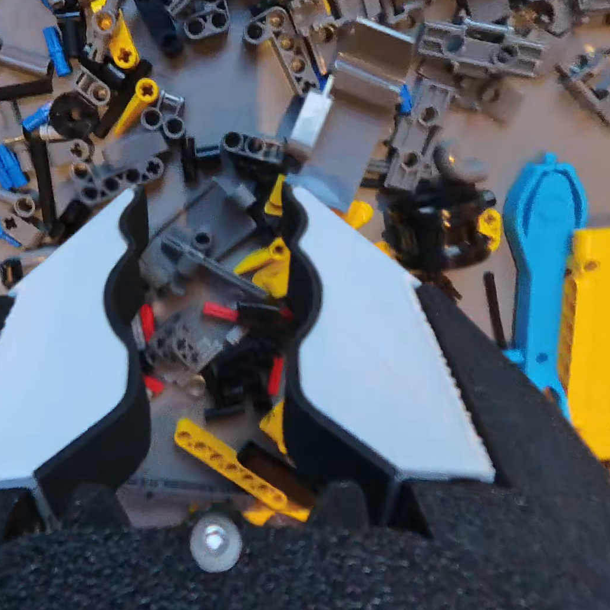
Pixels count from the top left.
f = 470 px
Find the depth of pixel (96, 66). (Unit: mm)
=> ~137 mm.
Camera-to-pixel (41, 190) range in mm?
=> ~150 mm.
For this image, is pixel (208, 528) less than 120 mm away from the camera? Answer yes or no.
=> Yes.
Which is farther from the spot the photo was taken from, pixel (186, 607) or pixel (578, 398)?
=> Pixel (578, 398).
